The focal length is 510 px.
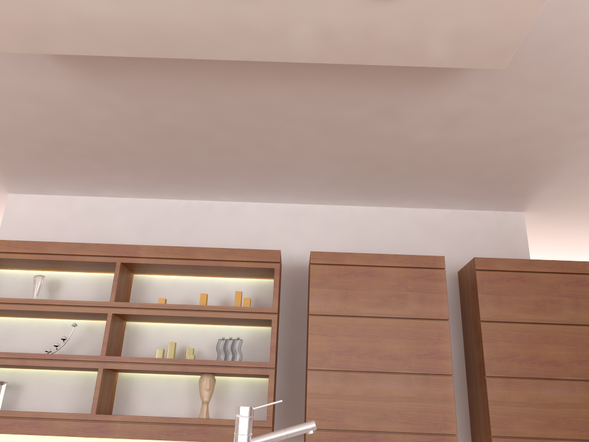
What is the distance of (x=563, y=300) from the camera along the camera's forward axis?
3.31m

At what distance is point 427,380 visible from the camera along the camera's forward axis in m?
3.13

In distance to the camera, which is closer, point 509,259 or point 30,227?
point 509,259

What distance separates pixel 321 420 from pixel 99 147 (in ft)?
7.12

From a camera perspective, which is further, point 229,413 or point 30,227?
point 30,227

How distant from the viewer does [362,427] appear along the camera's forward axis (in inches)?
119

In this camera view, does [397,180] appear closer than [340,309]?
No

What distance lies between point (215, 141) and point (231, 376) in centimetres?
152

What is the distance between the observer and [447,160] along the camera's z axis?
3211mm

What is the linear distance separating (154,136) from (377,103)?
1340 millimetres

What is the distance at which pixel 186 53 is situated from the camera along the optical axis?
2144 mm

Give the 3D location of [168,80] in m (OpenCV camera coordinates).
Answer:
(-0.63, -0.70, 2.55)

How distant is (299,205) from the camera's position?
3949 mm

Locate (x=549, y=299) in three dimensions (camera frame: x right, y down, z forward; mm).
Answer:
(1655, 511, 3317)

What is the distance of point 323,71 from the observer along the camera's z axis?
244 cm

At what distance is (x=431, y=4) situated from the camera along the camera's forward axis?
1.84 metres

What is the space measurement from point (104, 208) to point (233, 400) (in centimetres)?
175

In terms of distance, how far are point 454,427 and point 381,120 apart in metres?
1.86

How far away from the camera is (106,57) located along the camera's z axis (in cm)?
240

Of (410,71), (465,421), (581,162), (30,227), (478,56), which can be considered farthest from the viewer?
(30,227)

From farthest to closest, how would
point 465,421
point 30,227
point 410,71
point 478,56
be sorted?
point 30,227 > point 465,421 > point 410,71 > point 478,56

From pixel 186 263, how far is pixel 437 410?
1828 mm

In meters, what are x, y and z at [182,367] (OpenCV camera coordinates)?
(-0.69, 0.90, 3.15)
